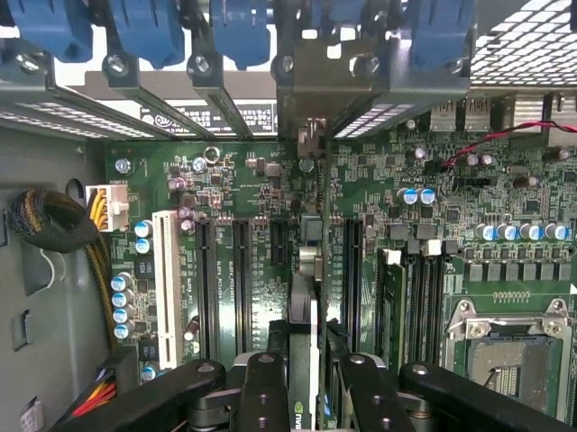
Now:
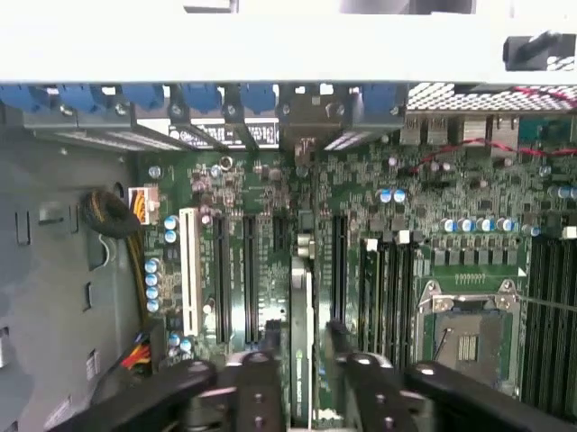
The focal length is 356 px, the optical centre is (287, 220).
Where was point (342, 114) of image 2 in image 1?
[375, 72]
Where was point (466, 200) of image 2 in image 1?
[508, 201]
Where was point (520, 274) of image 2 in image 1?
[573, 291]
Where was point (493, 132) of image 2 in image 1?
[552, 115]
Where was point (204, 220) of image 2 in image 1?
[184, 226]
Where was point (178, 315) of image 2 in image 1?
[154, 342]
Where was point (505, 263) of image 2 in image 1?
[556, 278]
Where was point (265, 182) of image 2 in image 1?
[261, 178]
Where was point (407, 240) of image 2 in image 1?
[437, 252]
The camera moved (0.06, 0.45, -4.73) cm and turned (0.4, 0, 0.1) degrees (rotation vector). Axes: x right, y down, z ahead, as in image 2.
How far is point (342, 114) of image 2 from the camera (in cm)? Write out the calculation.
Same point in image 1: (375, 72)
Lens distortion: small
With the camera's turn undone = (375, 72) rotated by (-0.4, 0, -0.1) degrees = (374, 75)
Parallax in y = 75 − 114 = -39 px
Pixels from centre = 75 − 220 = -145 px
Depth = (focal length × move down − pixels from centre × move ahead) / parallax = (356 × 0.45 − (-145) × (-4.73)) / (-39) = (160.2 − 685.85) / (-39) = -525.65 / (-39) = 13.5 cm
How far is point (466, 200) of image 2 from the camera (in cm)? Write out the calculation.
Same point in image 1: (508, 201)
Lens distortion: small
With the camera's turn undone = (508, 201) rotated by (-0.4, 0, -0.1) degrees = (508, 203)
Parallax in x = 508 − 466 = 42 px
Pixels from centre = 508 − 287 = 221 px
Depth = (focal length × move right − pixels from centre × move ahead) / parallax = (356 × 0.06 − 221 × (-4.73)) / 42 = (21.36 − (-1045.33)) / 42 = 1066.69 / 42 = 25.4 cm
